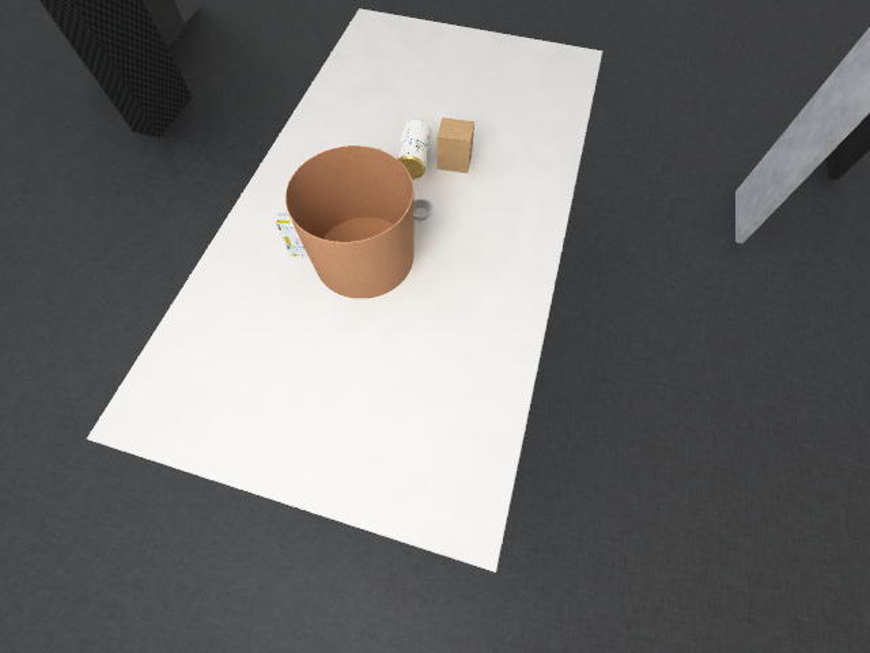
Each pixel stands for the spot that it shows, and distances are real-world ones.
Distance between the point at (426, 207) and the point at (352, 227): 163 millimetres
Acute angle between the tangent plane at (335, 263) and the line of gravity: 2°
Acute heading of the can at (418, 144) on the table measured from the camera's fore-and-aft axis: 7°
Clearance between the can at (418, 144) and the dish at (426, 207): 68 millimetres
